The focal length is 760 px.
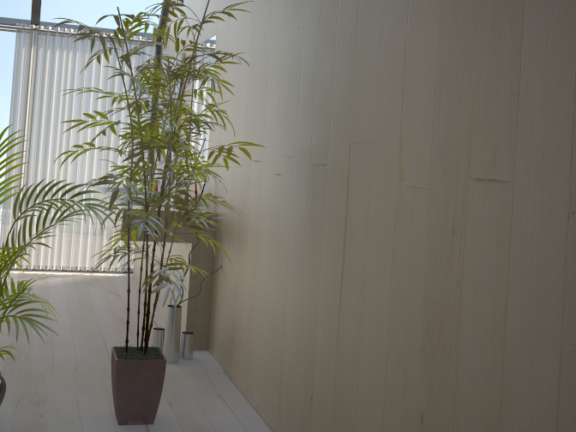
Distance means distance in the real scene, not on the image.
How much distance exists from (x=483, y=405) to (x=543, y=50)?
2.60 ft

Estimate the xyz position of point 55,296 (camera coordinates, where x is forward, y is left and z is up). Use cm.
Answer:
(551, 169, -58)

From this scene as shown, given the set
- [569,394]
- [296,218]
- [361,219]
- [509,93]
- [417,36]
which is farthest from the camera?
[296,218]

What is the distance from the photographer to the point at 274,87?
3363 mm

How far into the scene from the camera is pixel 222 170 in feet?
13.9

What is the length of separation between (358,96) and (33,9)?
4595mm

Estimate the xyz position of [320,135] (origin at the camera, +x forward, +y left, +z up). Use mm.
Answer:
(2804, -119, 299)

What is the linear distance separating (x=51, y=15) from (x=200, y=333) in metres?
13.4

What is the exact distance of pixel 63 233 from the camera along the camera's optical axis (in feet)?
21.0

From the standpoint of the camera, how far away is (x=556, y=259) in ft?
5.08

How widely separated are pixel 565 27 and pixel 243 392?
8.32ft

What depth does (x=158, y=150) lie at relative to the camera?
2792 mm

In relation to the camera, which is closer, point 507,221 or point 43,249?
point 507,221

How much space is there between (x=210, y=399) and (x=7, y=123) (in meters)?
13.9

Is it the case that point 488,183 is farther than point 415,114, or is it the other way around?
point 415,114

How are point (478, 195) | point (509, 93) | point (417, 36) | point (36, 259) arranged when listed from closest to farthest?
point (509, 93), point (478, 195), point (417, 36), point (36, 259)

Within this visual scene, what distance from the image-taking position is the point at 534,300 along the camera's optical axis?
161cm

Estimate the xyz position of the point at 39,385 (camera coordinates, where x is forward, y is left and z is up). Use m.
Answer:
(3.49, 1.13, -0.77)

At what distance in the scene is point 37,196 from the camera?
2.92 m

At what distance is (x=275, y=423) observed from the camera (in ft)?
10.4

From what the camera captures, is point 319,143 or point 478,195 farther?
point 319,143

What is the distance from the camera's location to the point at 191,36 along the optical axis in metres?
5.32

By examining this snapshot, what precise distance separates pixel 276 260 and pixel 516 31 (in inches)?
69.1
